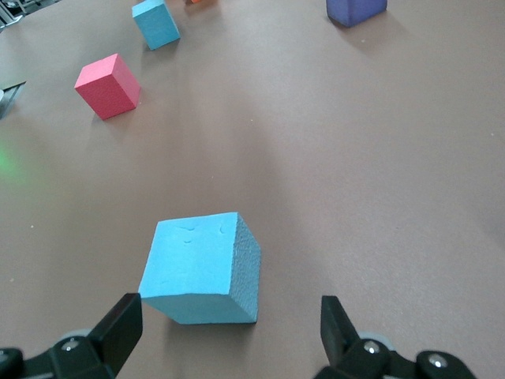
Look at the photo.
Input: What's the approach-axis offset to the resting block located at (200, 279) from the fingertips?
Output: 0.023 metres
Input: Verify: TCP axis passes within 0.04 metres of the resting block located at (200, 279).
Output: yes
